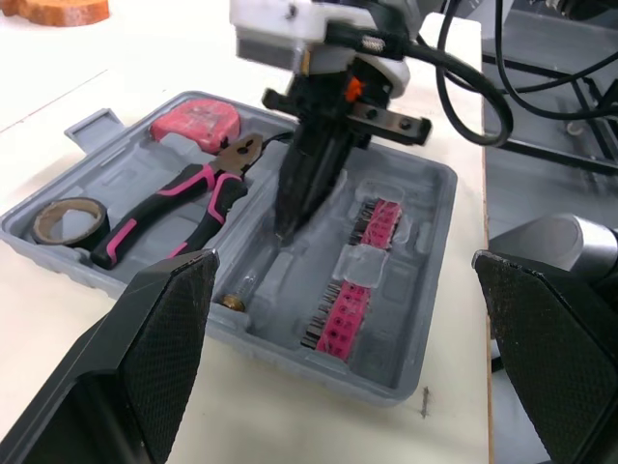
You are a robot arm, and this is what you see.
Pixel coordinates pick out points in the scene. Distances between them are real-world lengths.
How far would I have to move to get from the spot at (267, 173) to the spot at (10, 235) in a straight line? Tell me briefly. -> Somewhere around 159 millimetres.
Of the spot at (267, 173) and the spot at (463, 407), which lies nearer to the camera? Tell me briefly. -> The spot at (463, 407), by the look of it.
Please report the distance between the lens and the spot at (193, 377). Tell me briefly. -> The camera is 83 millimetres from the spot at (193, 377).
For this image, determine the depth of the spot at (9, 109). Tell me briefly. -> Close to 328 millimetres.
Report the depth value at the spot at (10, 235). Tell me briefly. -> The camera is 208 millimetres from the spot at (10, 235).
